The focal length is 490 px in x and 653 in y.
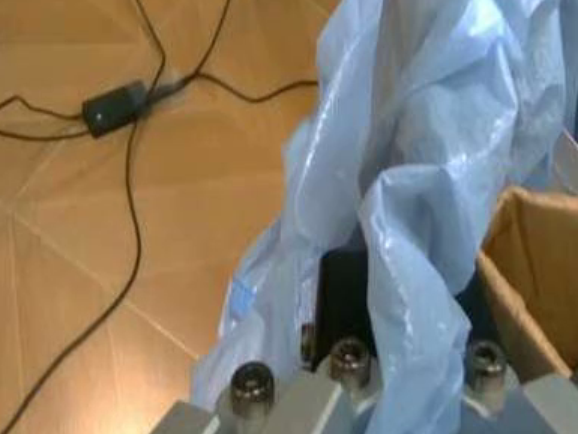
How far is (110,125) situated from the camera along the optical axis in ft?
3.32

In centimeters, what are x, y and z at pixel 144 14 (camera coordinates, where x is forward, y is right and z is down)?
(115.8, -31.7, -34.2)

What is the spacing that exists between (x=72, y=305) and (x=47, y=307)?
3.8 centimetres

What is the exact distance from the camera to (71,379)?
0.85m

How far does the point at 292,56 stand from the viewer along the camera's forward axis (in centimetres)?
123.3

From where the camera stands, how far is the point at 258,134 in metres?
1.12

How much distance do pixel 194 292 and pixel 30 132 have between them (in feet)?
1.25

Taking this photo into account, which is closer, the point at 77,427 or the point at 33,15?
the point at 77,427

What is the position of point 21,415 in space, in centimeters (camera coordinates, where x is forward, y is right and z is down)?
(81.1, -41.3, 23.4)

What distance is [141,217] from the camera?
0.98 meters

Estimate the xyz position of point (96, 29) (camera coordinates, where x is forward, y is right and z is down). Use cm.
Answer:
(111.0, -40.3, -30.0)

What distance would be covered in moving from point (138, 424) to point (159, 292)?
18.2cm

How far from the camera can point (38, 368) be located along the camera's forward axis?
0.84 metres

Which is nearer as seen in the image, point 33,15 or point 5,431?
point 5,431

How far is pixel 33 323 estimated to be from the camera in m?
0.86

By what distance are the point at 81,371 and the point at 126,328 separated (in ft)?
0.29

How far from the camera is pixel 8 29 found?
1.05 metres

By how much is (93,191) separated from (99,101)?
0.14 metres

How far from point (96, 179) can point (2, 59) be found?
0.26 m

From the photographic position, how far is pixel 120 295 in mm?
915

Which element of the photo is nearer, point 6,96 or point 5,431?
point 5,431
